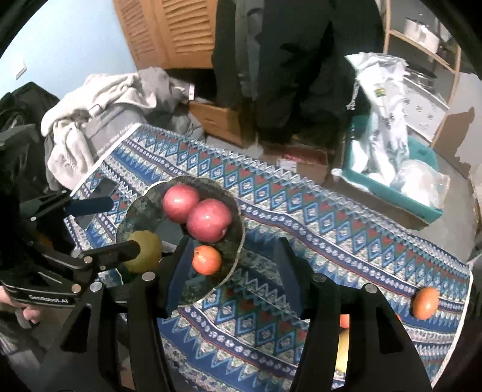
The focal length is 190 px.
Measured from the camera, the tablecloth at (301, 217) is 296 millimetres away.
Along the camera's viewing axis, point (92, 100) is 410 millimetres out.
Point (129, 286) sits 70 millimetres from the camera.
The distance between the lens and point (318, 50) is 319 millimetres.
